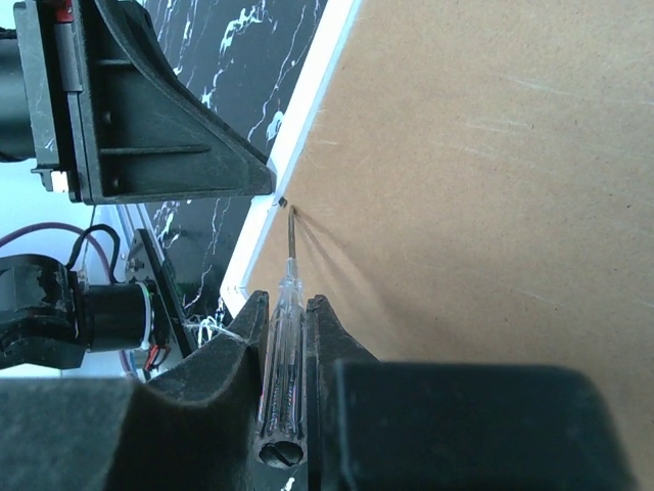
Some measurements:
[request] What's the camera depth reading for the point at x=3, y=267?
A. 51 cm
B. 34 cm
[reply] B.
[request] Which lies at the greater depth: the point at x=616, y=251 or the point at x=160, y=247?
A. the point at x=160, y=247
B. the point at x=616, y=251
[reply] A.
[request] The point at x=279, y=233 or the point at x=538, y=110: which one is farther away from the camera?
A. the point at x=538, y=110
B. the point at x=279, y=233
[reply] B.
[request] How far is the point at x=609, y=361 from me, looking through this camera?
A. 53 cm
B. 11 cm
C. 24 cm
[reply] B.
